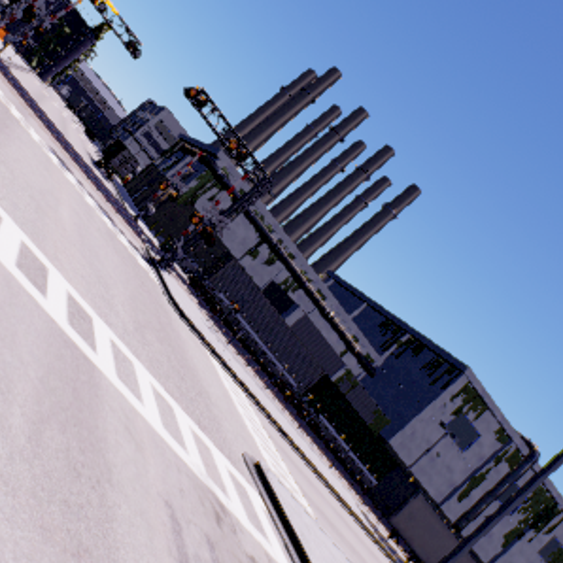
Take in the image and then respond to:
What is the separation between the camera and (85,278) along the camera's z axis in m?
14.9

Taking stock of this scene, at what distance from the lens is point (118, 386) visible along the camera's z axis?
10984 millimetres

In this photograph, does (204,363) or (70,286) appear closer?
(70,286)

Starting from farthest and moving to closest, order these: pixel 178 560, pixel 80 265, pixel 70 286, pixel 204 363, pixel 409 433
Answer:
pixel 409 433
pixel 204 363
pixel 80 265
pixel 70 286
pixel 178 560

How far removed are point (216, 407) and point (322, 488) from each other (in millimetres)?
14525

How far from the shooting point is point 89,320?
12.3 meters

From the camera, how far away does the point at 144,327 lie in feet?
58.3

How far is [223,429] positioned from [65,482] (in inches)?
460

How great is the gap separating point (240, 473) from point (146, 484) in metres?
7.28

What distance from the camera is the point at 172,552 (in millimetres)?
8232

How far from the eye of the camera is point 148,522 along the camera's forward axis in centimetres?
811

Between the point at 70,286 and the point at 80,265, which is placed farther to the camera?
the point at 80,265

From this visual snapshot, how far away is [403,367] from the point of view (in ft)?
235

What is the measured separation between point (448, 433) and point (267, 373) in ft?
67.3

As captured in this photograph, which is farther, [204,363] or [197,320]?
[197,320]

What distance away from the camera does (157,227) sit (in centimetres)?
6080

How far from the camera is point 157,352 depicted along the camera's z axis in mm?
16979

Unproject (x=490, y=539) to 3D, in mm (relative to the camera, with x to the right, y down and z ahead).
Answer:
(20827, 25712, 73907)

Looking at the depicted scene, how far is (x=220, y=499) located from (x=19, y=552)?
7492mm

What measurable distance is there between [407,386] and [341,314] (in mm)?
9665

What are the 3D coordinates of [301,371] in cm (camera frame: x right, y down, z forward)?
(113, 650, 5036)

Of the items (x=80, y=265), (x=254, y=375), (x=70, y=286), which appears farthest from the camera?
(x=254, y=375)

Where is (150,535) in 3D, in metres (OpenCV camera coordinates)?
(-1.66, 2.99, 7.89)
